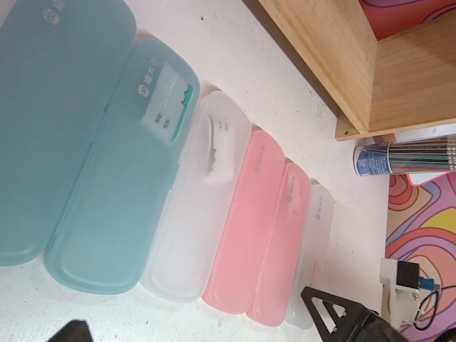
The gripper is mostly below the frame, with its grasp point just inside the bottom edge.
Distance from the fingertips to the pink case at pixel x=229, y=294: two hundred thirty-two millimetres.
